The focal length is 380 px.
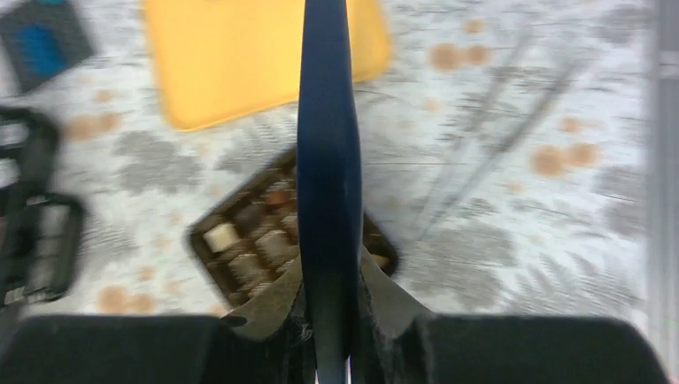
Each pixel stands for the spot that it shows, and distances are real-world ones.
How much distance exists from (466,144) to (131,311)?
0.472 metres

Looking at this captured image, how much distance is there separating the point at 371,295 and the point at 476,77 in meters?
0.462

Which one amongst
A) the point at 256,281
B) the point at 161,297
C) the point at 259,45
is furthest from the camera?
the point at 259,45

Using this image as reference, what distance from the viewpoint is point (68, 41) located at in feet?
1.743

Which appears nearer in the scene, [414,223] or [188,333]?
[188,333]

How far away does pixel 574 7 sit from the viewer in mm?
490

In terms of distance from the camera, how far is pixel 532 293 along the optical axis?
444mm

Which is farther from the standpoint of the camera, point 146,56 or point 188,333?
point 146,56

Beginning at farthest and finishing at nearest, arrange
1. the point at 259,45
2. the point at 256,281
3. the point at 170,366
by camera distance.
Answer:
the point at 259,45 > the point at 256,281 > the point at 170,366

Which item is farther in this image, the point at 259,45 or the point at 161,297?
the point at 259,45

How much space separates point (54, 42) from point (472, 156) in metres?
0.587

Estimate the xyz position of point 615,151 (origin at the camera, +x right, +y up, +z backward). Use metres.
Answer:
(0.331, 0.048, -0.460)

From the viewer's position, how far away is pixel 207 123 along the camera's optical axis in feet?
1.649

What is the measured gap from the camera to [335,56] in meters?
0.088

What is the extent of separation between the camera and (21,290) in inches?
18.10

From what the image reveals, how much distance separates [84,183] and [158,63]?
0.627 feet

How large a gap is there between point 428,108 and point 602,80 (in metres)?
0.214

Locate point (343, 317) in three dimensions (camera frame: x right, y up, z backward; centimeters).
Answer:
(0.1, -3.2, -9.6)

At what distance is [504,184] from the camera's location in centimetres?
46.4

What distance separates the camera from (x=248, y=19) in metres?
0.521

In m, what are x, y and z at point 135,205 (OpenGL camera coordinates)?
(-0.269, -0.018, -0.498)

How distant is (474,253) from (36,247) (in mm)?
541

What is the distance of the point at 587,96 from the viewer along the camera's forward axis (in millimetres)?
472
